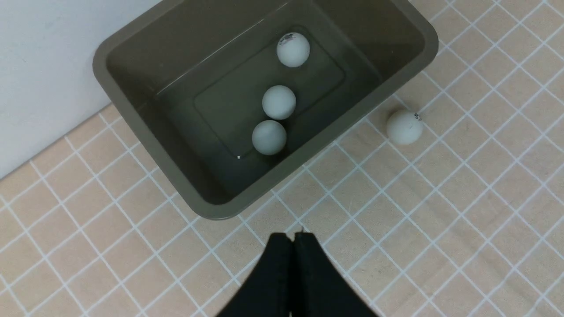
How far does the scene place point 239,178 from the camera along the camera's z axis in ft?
1.50

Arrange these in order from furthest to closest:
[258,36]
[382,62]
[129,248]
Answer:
[258,36], [382,62], [129,248]

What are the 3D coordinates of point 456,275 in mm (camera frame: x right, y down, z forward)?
(190, 123, 440)

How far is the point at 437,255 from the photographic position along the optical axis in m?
0.45

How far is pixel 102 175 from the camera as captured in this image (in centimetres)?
46.3

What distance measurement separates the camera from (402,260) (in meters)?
0.44

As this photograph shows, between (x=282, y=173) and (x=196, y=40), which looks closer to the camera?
(x=282, y=173)

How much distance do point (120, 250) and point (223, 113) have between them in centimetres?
19.4

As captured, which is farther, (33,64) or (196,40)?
(196,40)

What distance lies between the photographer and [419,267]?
0.44 meters

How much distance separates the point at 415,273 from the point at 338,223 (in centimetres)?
9.9

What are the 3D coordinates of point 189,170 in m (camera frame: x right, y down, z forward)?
(-0.093, 0.007, 0.393)

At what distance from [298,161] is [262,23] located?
0.750 ft

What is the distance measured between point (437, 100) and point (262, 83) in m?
0.22

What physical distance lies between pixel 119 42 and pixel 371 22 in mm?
268

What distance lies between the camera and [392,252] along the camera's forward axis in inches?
17.54

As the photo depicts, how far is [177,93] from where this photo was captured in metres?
0.48

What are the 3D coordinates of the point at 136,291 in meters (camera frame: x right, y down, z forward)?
(-0.158, 0.137, 0.429)

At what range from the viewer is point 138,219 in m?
0.45

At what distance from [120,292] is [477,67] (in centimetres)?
50.6

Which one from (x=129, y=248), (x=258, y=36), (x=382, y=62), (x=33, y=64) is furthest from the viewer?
(x=258, y=36)

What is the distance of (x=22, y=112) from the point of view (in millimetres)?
398
